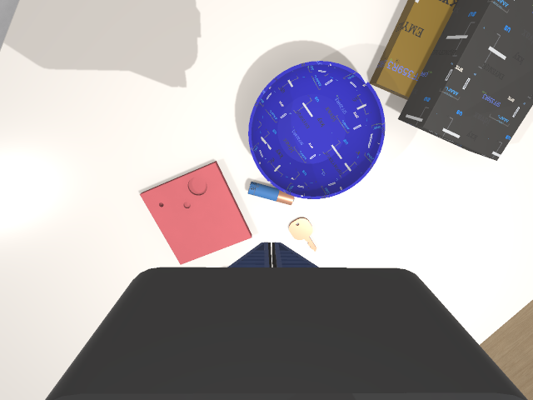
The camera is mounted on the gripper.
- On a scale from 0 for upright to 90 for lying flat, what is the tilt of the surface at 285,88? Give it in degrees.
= 42
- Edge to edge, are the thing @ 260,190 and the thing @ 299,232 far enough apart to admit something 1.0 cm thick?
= Yes
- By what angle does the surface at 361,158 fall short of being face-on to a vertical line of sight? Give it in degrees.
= 58
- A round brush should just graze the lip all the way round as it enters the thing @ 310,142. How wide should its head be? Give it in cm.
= 12.1
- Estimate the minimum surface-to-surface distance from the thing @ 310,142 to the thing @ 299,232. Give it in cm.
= 4.9
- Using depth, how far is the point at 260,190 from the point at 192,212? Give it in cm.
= 8.2
